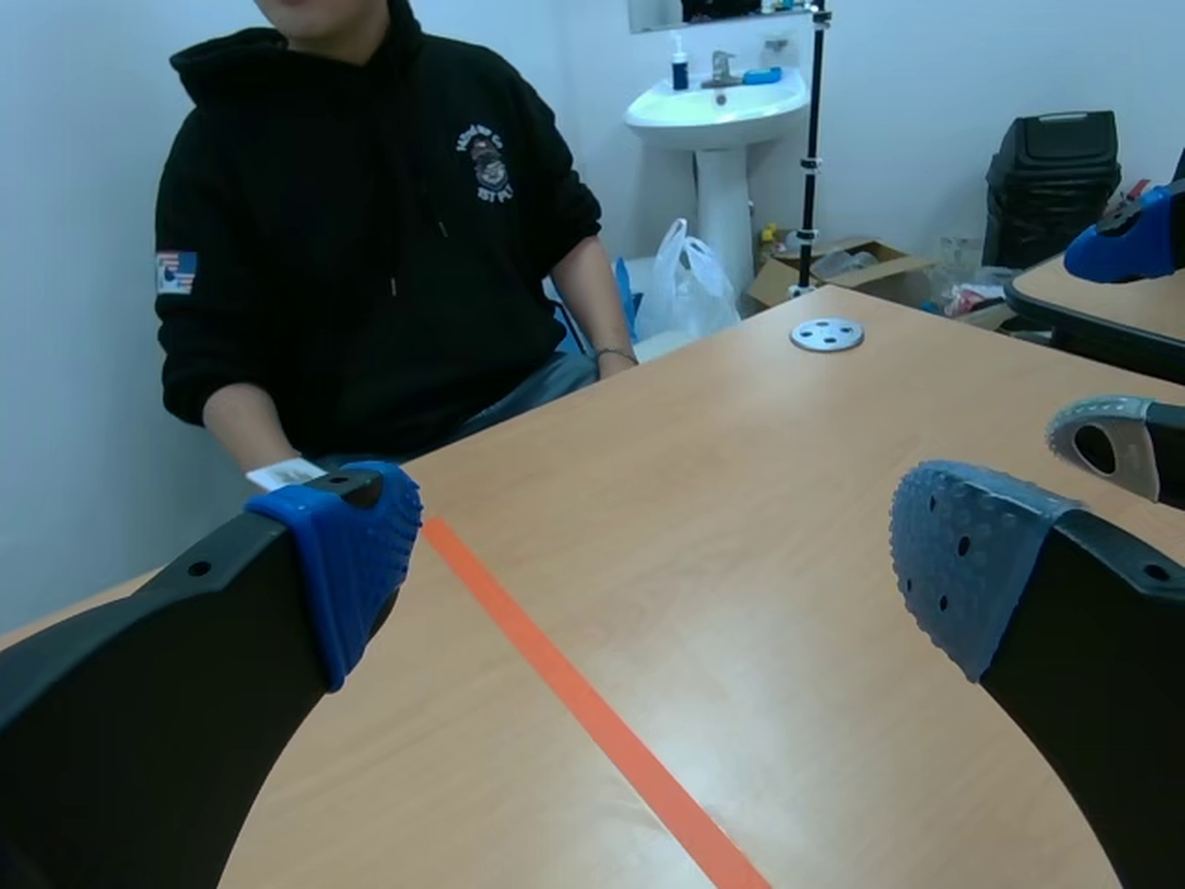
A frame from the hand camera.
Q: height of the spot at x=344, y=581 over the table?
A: 28.6 centimeters
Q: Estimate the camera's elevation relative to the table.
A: 35.2 centimeters
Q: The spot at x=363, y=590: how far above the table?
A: 28.0 centimeters
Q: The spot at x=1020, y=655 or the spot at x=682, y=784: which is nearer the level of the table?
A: the spot at x=682, y=784
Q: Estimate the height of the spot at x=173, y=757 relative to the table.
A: 29.1 centimeters
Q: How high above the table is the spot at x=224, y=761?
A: 28.3 centimeters
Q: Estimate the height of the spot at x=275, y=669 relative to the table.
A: 28.5 centimeters
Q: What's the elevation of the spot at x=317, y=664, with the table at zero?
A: 27.8 centimeters
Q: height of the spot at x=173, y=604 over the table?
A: 30.4 centimeters
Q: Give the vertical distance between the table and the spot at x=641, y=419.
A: 0.0 centimeters
